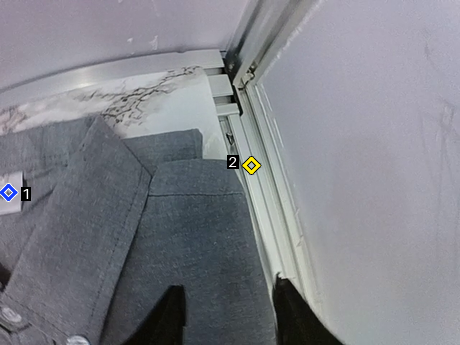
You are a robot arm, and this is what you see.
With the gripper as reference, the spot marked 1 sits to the left.
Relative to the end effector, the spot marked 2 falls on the right.
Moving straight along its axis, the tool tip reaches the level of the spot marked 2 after 10 cm.
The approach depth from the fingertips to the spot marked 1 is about 2 cm.
